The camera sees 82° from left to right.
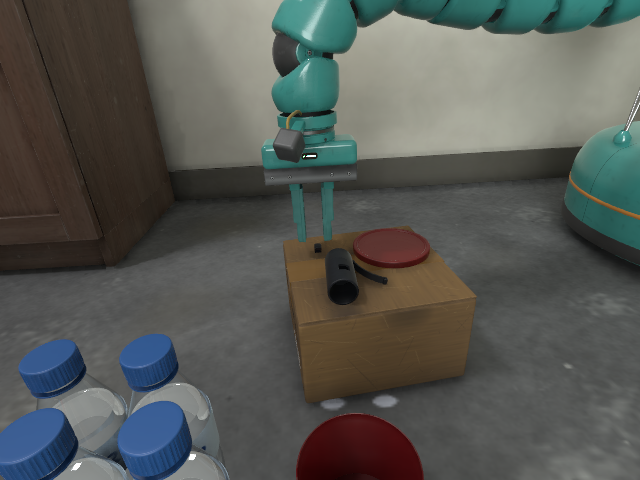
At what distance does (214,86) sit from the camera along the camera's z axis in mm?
985

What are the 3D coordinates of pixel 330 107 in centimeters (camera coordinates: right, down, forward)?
(1.2, -14.7, 41.0)

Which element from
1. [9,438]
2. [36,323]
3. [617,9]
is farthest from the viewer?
[36,323]

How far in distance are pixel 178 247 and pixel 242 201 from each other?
29.6 centimetres

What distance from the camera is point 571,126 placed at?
1.061m

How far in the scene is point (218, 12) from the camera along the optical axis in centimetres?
91.1

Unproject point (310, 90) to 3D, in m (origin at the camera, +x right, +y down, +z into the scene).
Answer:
(-0.010, -0.155, 0.385)

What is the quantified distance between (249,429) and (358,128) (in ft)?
2.770

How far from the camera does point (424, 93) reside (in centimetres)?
100.9

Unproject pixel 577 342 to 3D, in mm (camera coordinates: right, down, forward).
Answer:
(350, 139, 502)

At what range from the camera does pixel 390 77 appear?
98.9 centimetres

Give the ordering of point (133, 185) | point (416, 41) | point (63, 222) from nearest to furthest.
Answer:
point (63, 222) < point (133, 185) < point (416, 41)

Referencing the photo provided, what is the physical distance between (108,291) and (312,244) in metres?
0.412

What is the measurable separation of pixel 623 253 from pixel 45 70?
1010mm

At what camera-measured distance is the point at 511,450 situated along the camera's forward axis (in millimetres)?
373

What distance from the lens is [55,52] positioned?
620 millimetres

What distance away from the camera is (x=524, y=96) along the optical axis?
1021mm

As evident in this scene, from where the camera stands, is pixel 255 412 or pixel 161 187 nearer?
pixel 255 412

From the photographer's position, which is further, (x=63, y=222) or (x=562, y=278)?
(x=63, y=222)

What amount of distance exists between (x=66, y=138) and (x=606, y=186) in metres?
0.948

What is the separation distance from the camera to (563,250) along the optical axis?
727 millimetres

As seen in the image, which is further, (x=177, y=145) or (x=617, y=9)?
(x=177, y=145)

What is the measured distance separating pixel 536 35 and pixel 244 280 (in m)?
0.961
